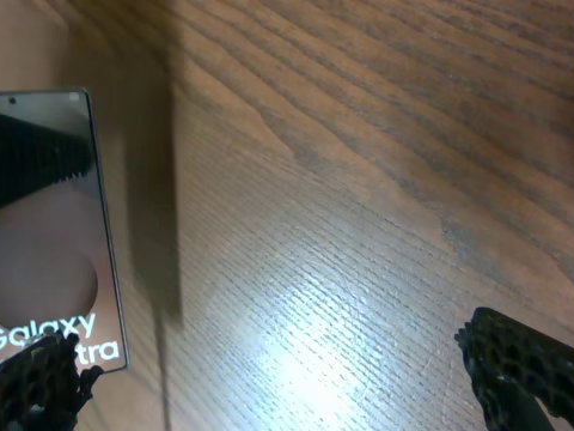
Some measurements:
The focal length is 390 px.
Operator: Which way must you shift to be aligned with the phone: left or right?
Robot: Should be left.
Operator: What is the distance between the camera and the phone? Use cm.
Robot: Estimated at 20.5 cm.
